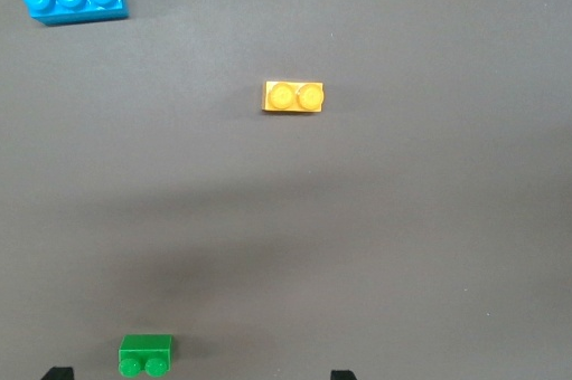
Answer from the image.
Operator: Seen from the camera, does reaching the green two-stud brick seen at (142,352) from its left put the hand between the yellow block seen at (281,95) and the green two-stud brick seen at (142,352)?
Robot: no
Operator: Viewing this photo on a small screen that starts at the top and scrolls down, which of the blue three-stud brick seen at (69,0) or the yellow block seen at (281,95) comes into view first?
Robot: the blue three-stud brick
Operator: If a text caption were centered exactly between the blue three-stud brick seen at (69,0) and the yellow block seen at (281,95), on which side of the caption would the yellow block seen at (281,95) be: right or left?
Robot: right
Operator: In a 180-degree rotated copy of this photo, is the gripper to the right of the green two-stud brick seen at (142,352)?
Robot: no
